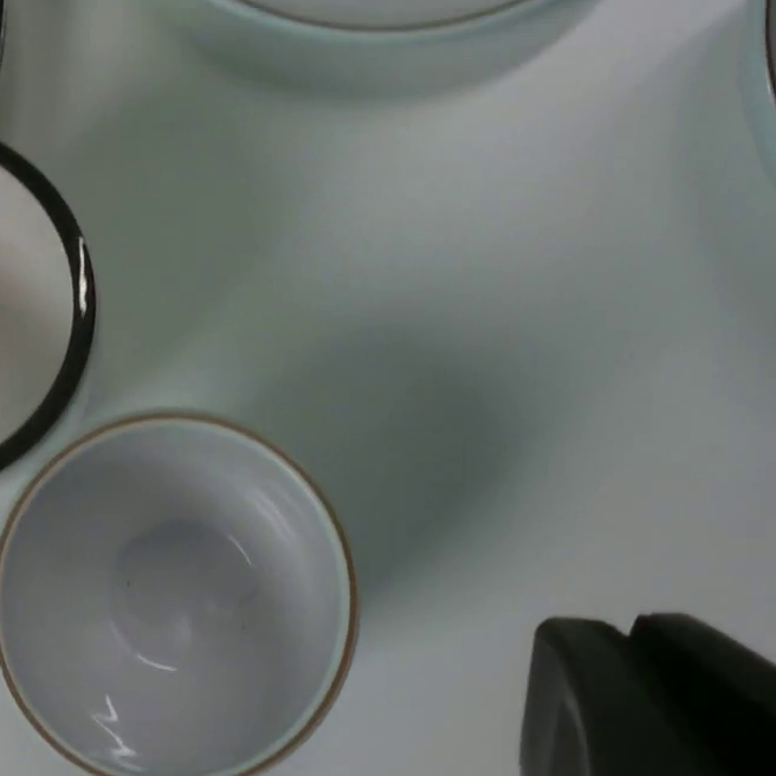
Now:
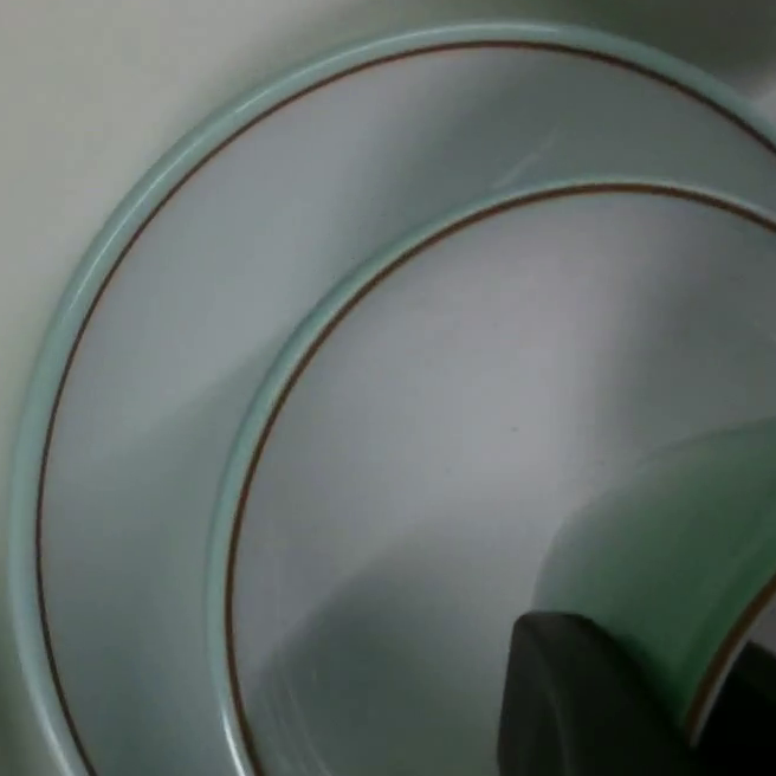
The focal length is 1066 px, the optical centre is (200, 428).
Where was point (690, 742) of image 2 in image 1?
on the gripper
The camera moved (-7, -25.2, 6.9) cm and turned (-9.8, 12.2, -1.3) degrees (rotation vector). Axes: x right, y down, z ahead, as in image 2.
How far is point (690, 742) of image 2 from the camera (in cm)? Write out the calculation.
Same point in image 1: it moves with the camera, so can't triangulate
Estimated depth ≈ 9.4 cm
